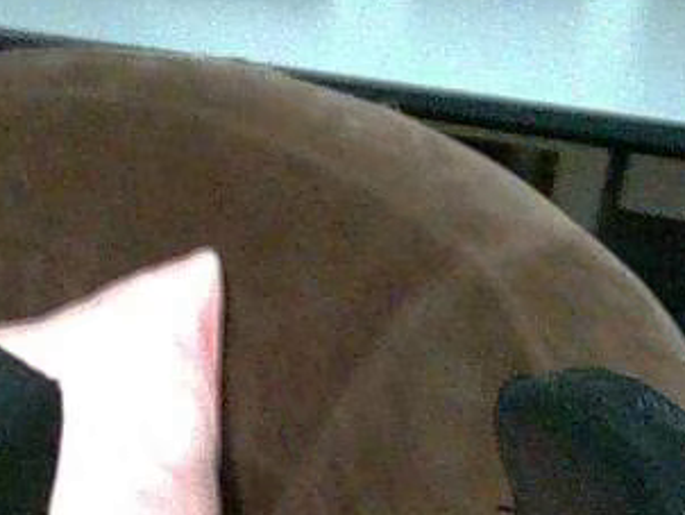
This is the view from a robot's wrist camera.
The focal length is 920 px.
Which is closest to the camera between the surface at (609,466) and the surface at (184,307)? Use a full sentence.
Answer:
Of the surface at (609,466) and the surface at (184,307), the shallower in depth is the surface at (609,466).
Which is closest to the camera between the surface at (393,189) and the surface at (10,271)? Use a full sentence.
Answer:
Of the surface at (393,189) and the surface at (10,271), the shallower in depth is the surface at (393,189).
Which is closest to the camera between the surface at (647,404) and the surface at (119,316)? Use a full sentence.
Answer:
Of the surface at (647,404) and the surface at (119,316), the shallower in depth is the surface at (647,404).
What distance separates the surface at (627,454) from the camera in cm? Use a full sentence.
Answer:
Measured from the camera, the surface at (627,454) is 8.1 centimeters away.
dist the surface at (10,271) to the surface at (393,189) in cm? Use a full sentence.
Answer:
Measured point to point, the surface at (10,271) and the surface at (393,189) are 26.0 centimeters apart.
How far is it from the surface at (119,316) over to the surface at (609,466) in cm? Use a full sentence.
Answer:
From the surface at (119,316) to the surface at (609,466) it is 44.1 centimeters.
